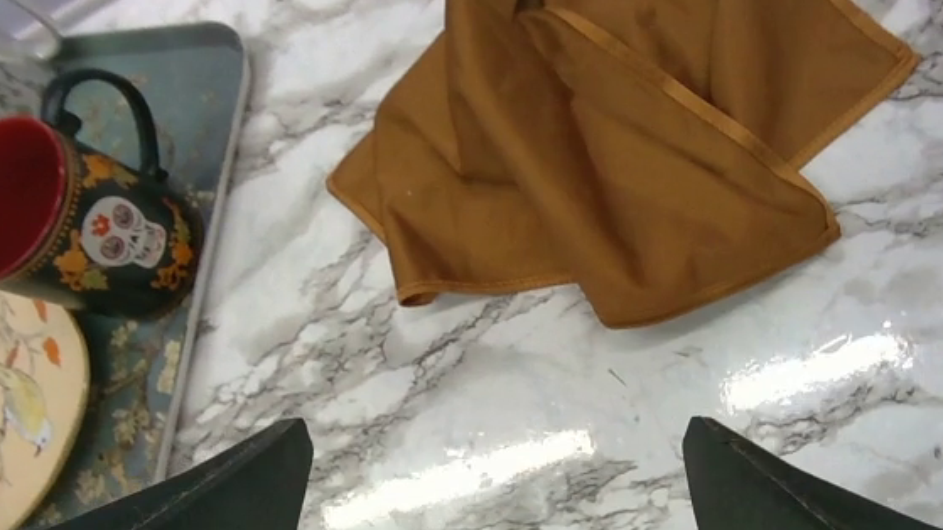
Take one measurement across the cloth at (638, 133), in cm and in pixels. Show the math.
True span ≈ 27.1 cm
Endpoints: (370, 133), (840, 133)
Span in the image = 840 - 370 = 470 px
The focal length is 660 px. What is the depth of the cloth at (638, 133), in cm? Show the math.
Distance = focal length * true span / span in the image = 660 * 27.1 / 470 = 38.1 cm
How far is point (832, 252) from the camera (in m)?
0.34
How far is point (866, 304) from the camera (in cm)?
33.3
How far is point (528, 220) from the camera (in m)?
0.39
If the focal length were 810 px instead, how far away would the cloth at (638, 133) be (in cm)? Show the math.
Distance = focal length * true span / span in the image = 810 * 27.1 / 470 = 46.7 cm
